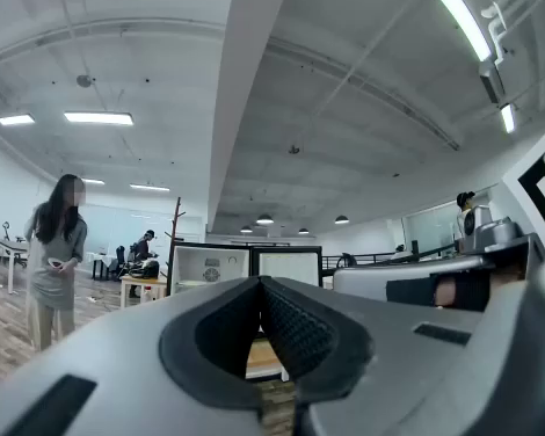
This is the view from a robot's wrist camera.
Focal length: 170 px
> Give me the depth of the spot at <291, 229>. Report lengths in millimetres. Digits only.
6831
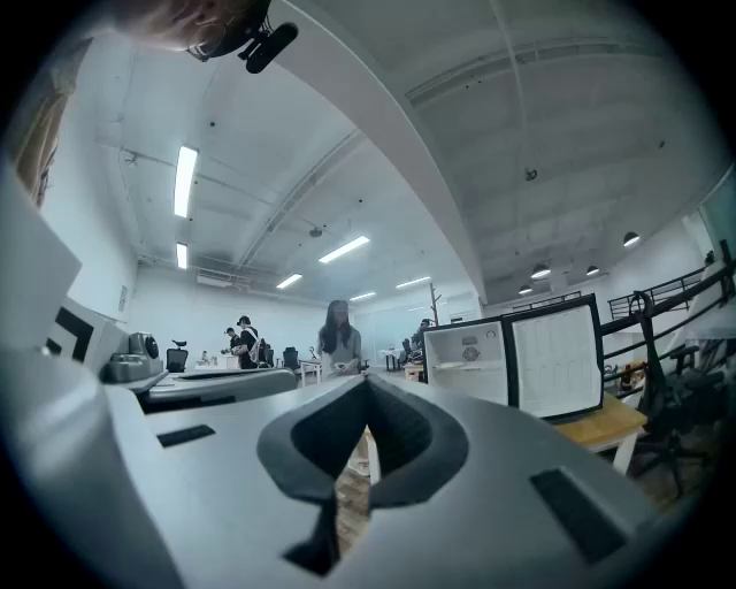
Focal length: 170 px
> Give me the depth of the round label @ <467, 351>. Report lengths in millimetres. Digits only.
855
